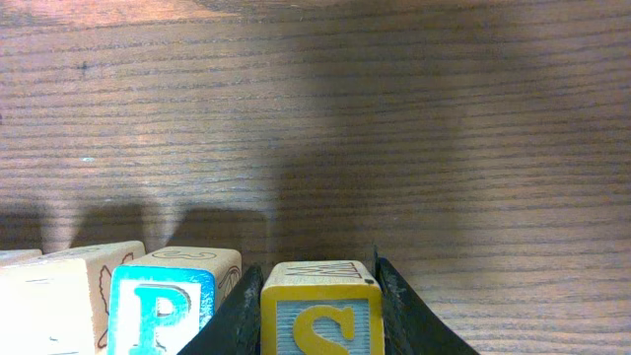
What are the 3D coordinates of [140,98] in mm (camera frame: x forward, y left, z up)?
(121, 65, 30)

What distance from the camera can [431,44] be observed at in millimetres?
117

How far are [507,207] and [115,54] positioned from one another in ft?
0.513

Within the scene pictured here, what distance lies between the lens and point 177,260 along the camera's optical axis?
95 millimetres

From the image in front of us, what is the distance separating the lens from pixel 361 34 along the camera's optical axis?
11.8cm

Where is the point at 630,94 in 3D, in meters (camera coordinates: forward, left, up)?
(0.113, -0.114, 0.029)

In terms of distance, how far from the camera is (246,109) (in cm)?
11.9

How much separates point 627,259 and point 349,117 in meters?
0.109

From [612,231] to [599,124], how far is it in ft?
0.124

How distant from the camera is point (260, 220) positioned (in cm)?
11.7

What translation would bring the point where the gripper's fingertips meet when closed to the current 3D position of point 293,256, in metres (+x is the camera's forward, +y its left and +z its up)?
(0.021, 0.007, 0.006)

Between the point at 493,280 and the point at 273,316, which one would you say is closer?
the point at 273,316

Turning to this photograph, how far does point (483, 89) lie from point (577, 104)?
0.034 meters

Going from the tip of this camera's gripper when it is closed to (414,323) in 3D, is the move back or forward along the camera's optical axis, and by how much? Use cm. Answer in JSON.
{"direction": "back", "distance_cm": 3.4}

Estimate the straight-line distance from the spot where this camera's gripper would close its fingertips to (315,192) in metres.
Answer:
0.036

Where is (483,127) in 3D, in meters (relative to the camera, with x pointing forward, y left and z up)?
(0.115, -0.062, 0.018)

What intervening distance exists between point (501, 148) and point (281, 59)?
0.086 meters

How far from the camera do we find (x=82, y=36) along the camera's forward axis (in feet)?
0.403

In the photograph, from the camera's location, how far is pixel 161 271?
0.087m

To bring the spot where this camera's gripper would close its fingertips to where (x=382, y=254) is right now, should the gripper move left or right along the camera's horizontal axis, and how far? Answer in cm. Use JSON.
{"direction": "right", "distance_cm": 2.5}

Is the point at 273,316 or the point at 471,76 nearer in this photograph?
the point at 273,316

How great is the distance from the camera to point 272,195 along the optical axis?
11.7 cm

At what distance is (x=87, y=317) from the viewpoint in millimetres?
87

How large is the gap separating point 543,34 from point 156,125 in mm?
147

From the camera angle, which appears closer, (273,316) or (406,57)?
(273,316)
